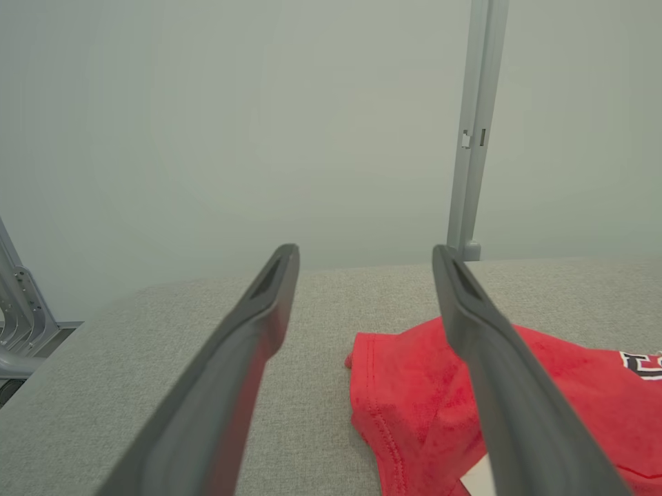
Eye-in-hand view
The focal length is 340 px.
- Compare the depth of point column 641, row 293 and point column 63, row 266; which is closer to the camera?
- point column 641, row 293
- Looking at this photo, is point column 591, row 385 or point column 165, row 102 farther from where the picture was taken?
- point column 165, row 102
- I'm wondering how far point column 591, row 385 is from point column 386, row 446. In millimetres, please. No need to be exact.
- 126 mm
